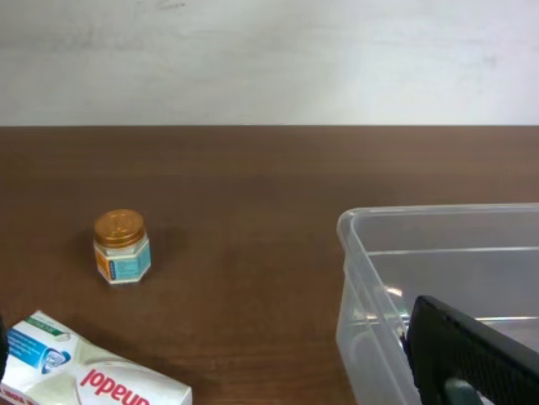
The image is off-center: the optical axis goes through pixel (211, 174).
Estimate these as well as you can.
1. How is the jar positioned relative to the gripper's fingertips? Answer with x, y, z in m, where the camera axes are x right, y down, z forward.
-0.067, 0.017, 0.228
